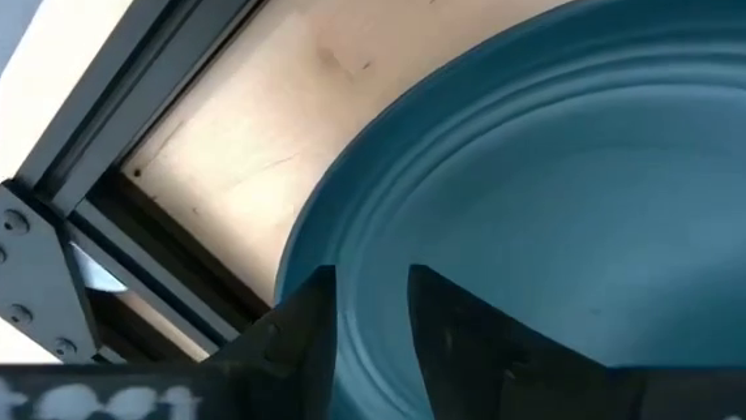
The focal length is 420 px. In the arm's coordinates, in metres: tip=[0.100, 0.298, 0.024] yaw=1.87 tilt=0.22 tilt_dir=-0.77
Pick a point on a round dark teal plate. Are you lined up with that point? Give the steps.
Round dark teal plate: at (545, 176)
Going straight down, the gripper lands at: (385, 239)
Error right in the picture ~ 0.043 m
Error up in the picture ~ 0.022 m
Picture right, in the arm's axes = (cos(yaw), sin(yaw)) = (cos(1.87), sin(1.87)) = (-0.295, 0.956)
Picture up, in the arm's axes = (-sin(yaw), cos(yaw)) = (-0.956, -0.295)
Move = error right * picture right + error up * picture up = 0.043 * (-0.295, 0.956) + 0.022 * (-0.956, -0.295) = (-0.034, 0.035) m
Target = tip + move = (0.100, 0.298) + (-0.034, 0.035) = (0.066, 0.333) m
Length of the move = sqrt((-0.034)**2 + 0.035**2) = 0.049 m
Lined up (within 0.02 m)? 0.049 >= 0.02, so no
